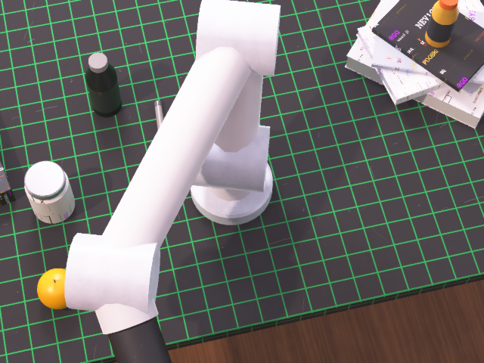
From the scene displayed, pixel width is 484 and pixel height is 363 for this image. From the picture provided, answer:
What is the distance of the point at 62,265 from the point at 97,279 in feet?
1.001

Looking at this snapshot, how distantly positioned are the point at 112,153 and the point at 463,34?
0.623m

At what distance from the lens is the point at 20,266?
164.5 centimetres

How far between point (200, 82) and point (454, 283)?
0.541 metres

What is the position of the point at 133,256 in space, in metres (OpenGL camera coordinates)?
(-0.142, -0.099, -1.364)

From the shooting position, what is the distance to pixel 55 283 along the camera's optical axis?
5.153 feet

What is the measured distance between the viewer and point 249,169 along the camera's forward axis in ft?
5.109

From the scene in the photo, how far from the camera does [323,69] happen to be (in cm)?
181.3

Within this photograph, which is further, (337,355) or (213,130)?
(337,355)

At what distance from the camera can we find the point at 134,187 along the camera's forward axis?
1.405m

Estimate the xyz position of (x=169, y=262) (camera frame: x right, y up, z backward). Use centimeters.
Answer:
(-11.6, -12.8, -165.0)

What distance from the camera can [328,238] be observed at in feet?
5.478

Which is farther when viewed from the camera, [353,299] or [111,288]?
[353,299]

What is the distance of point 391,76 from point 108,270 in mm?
644

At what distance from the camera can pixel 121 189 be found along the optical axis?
5.599ft

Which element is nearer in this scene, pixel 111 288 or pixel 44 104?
pixel 111 288

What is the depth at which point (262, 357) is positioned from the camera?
7.969ft

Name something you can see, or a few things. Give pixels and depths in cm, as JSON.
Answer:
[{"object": "jar", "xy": [49, 192], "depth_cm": 159.2}]
